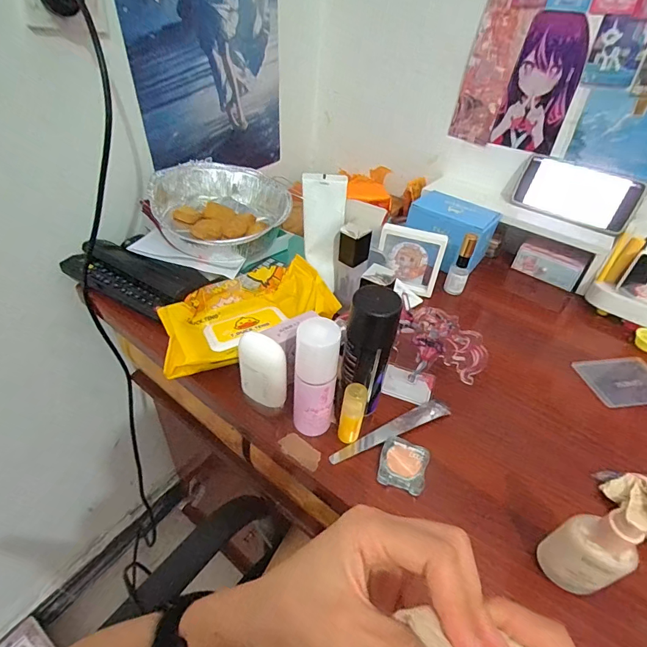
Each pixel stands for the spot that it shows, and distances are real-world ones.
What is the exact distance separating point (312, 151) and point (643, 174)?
1.893 ft

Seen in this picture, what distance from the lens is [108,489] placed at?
0.854 m

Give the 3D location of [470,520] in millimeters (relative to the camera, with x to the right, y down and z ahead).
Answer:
(129, 173, 350)

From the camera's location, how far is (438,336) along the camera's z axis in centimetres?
39.4

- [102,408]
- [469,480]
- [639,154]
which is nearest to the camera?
[469,480]

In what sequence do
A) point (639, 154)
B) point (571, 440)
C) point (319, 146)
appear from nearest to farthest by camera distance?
point (571, 440) → point (639, 154) → point (319, 146)

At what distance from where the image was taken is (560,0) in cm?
53.2

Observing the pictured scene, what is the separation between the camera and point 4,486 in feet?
2.158

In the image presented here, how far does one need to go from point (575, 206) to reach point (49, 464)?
984 millimetres

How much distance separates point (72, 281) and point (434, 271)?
0.511 meters

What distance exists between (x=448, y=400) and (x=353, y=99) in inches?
24.69

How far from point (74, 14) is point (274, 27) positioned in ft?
1.073

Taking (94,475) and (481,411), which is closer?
(481,411)

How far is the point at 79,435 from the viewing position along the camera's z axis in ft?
2.420

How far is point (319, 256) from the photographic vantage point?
50.6 centimetres

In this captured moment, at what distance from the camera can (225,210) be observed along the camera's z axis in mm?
584

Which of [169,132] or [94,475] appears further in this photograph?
[94,475]

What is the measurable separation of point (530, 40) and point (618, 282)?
0.378m

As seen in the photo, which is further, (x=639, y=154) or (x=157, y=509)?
(x=157, y=509)

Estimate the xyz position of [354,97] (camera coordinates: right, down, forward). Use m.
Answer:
(0.061, -0.441, 0.780)

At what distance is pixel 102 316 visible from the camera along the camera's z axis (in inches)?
20.89

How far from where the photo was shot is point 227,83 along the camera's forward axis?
2.055 ft

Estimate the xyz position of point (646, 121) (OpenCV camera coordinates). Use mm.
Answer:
(437, -274, 541)
